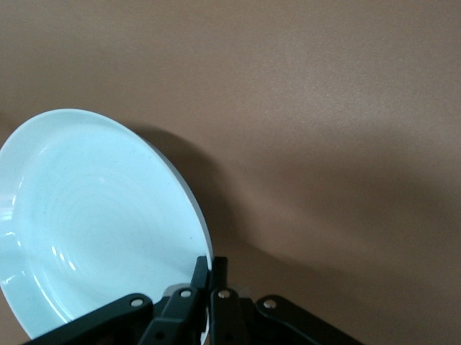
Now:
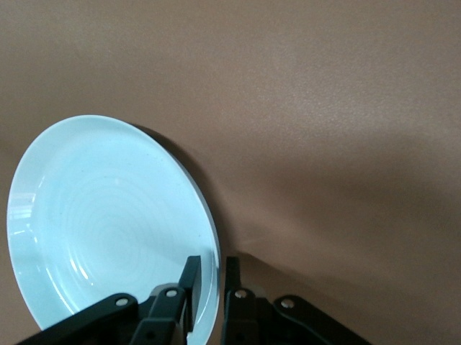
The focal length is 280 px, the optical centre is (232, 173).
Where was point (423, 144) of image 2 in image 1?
[420, 131]
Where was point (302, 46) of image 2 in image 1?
[312, 42]
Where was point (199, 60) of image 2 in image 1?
[216, 55]
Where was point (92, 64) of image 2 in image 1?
[114, 58]
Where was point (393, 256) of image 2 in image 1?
[393, 232]
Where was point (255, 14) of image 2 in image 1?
[269, 12]
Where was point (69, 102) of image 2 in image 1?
[92, 94]
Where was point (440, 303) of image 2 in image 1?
[433, 272]
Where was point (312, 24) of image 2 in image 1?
[322, 22]
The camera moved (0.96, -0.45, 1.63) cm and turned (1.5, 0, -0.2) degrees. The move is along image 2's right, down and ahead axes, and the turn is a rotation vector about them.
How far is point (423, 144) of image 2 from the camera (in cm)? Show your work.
Match in image 1: (420, 131)
Lens distortion: small
With the camera's turn undone = (420, 131) rotated by (-1.5, 0, 0.2) degrees = (419, 139)
Disparity in y = 139 - 144 = -5 px, too small to triangulate
Depth ≈ 12.6 cm
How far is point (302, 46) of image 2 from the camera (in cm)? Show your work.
Match in image 1: (312, 42)
Lens distortion: small
With the camera's turn undone = (312, 42) rotated by (-1.5, 0, 0.2) degrees = (311, 51)
Disparity in x = 311 - 302 = 9 px, too small to triangulate
Depth ≈ 14.1 cm
